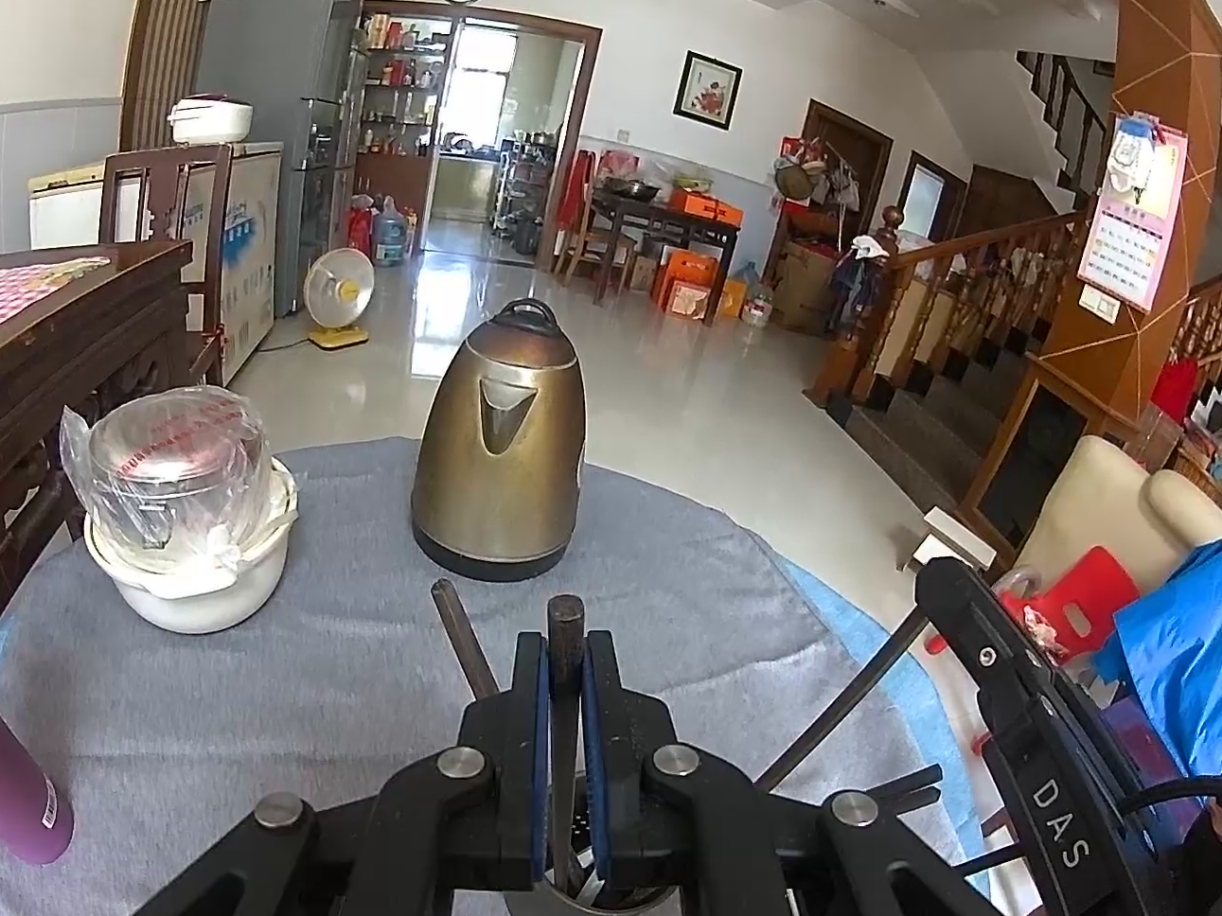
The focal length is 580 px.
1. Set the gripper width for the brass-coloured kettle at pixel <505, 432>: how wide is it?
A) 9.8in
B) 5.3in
B) 5.3in
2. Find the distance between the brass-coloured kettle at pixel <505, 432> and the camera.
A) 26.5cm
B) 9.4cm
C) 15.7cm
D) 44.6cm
D) 44.6cm
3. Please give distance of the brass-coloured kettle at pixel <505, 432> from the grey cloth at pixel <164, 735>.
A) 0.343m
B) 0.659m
A) 0.343m
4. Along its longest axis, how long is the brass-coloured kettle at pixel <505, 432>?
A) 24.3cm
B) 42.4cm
A) 24.3cm
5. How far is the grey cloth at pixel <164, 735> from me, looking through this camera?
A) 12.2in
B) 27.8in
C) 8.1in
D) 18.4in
A) 12.2in
